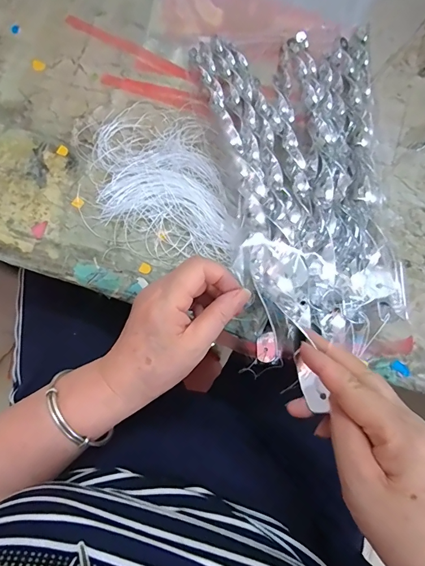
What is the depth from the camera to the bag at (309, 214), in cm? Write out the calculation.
Edge pixels: (302, 31), (353, 353)
Real size across the line of sight ~ 31.6 cm
Apparent size = sqrt((353 - 302)**2 + (353 - 31)**2) = 326 px
Focal length ~ 380 px
Depth = focal length * real size / apparent size = 380 * 31.6 / 326 = 36.8 cm
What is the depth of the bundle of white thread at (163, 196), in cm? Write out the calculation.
Edge pixels: (163, 109), (163, 259)
Real size across the line of sight ~ 15.3 cm
Apparent size = 259 - 109 = 150 px
Depth = focal length * real size / apparent size = 380 * 15.3 / 150 = 38.8 cm
